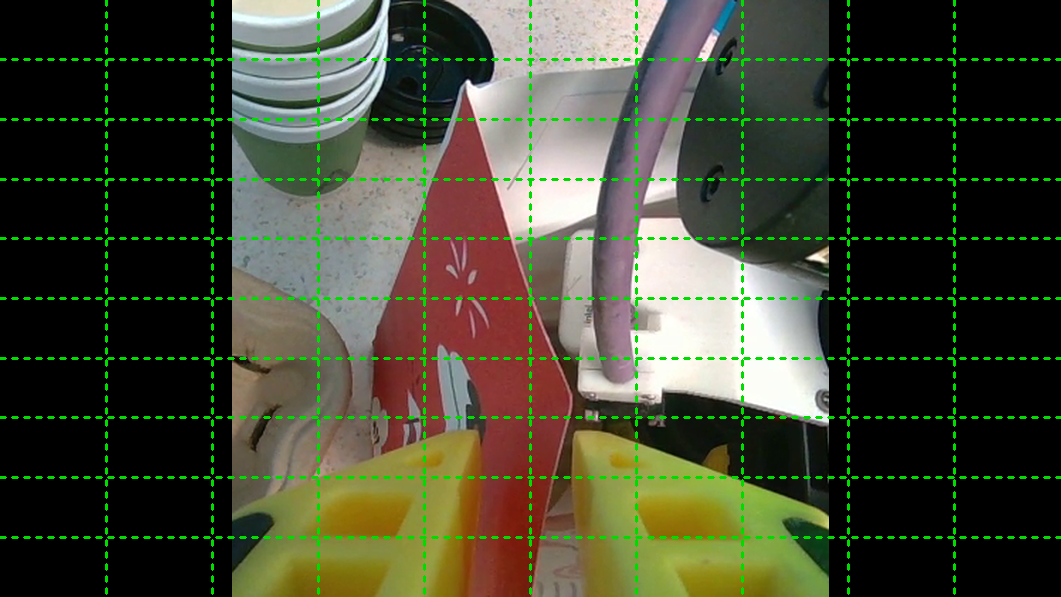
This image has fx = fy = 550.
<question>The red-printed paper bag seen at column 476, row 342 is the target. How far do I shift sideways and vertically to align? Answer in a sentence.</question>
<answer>Go 0.011 m left and 0.003 m up.</answer>
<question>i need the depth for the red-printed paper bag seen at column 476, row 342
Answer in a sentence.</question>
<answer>It's about 0.117 m away.</answer>
